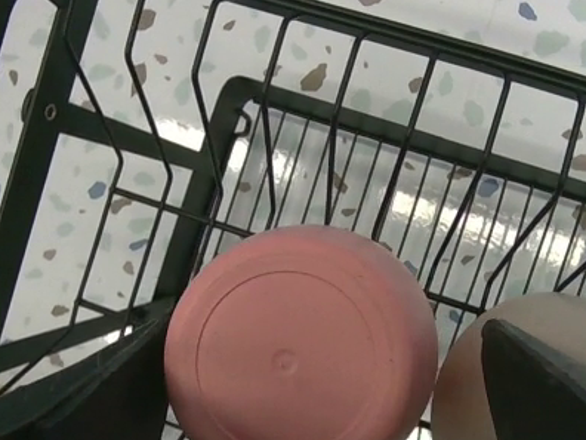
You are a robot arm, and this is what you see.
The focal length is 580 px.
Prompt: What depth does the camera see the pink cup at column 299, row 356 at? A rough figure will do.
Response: ~4 inches.

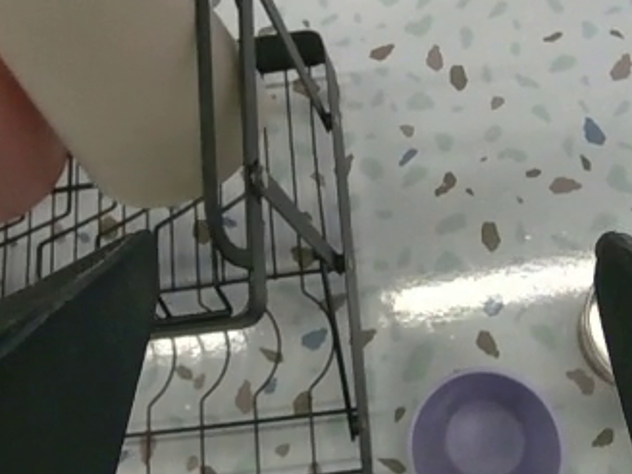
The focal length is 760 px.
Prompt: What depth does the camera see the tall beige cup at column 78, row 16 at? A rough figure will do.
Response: ~9 inches.

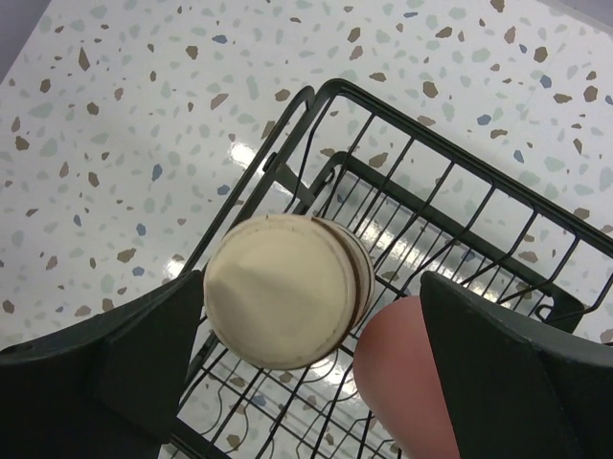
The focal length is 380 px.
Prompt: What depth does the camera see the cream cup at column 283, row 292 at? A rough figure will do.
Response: ~6 inches.

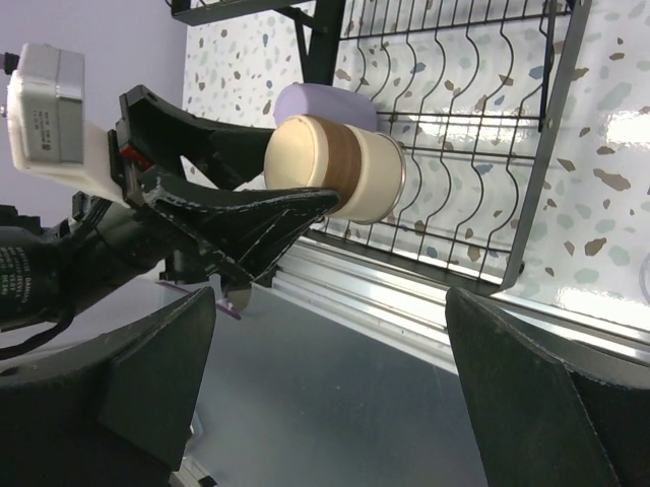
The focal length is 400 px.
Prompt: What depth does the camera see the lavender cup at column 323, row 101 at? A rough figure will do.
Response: ~16 inches.

